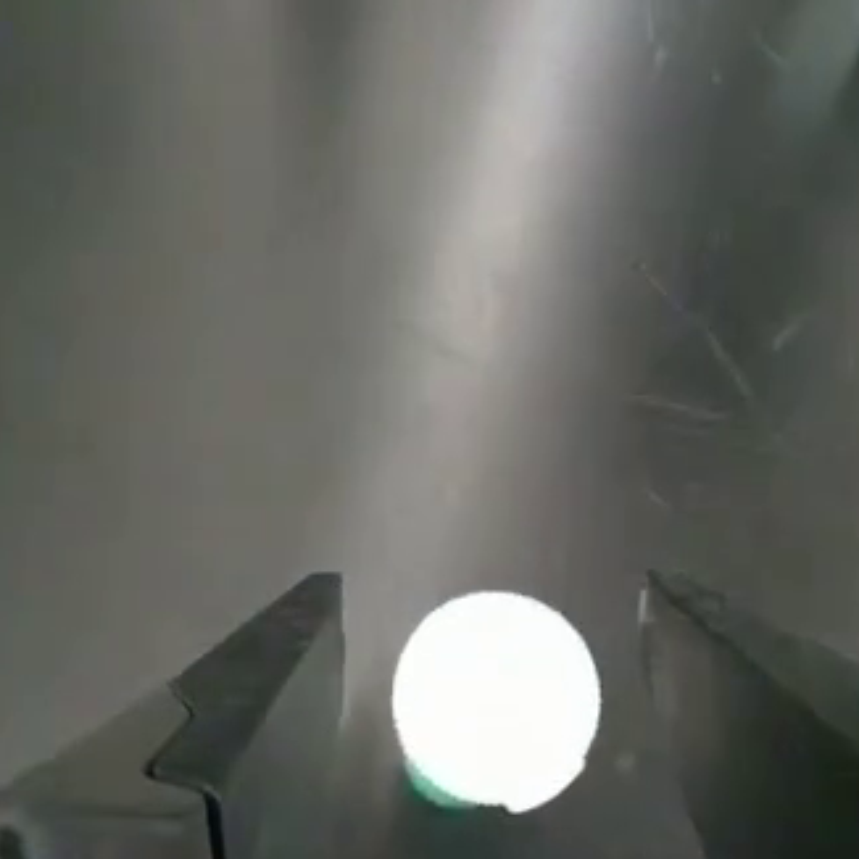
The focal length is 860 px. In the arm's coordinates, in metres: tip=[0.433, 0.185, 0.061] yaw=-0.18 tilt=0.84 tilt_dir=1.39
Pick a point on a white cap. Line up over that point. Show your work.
White cap: at (496, 699)
Spot straight below the gripper: (512, 611)
Error right in the picture ≈ -0.003 m
Error up in the picture ≈ -0.012 m
Picture right, in the arm's axes = (cos(yaw), sin(yaw)) = (cos(-0.18), sin(-0.18)) = (0.984, -0.179)
Picture up, in the arm's axes = (-sin(yaw), cos(yaw)) = (0.179, 0.984)
Move = error right × picture right + error up × picture up = -0.003 × (0.984, -0.179) + (-0.012) × (0.179, 0.984) = (-0.005, -0.011) m
New position = tip + move = (0.433, 0.185) + (-0.005, -0.011) = (0.428, 0.174) m
Length of the move = √((-0.005)² + (-0.011)²) = 0.012 m
Lined up before moving (within 0.02 m)? 0.012 < 0.02, so yes
